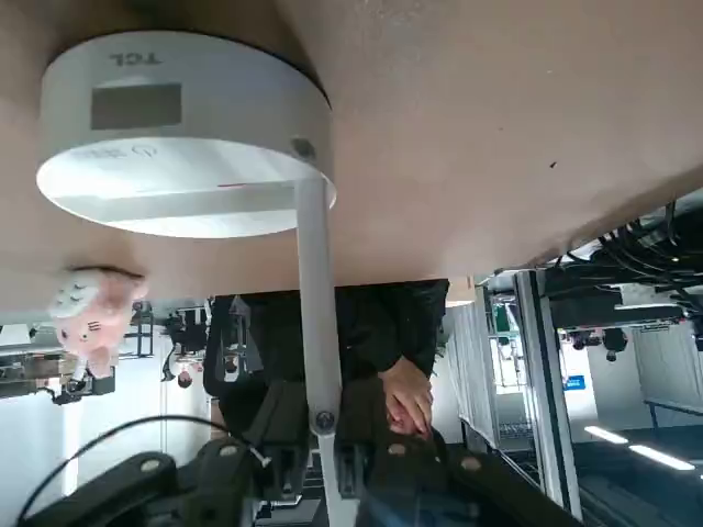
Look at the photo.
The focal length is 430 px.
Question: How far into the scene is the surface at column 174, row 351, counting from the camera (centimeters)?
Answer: Its depth is about 544.8 cm.

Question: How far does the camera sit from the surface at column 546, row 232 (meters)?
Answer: It's roughly 0.440 m from the lens.

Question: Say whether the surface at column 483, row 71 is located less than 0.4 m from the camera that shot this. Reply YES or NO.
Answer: YES

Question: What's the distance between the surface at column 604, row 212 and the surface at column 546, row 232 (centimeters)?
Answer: Best guess: 6.3 cm.

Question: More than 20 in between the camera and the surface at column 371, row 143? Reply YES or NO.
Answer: NO

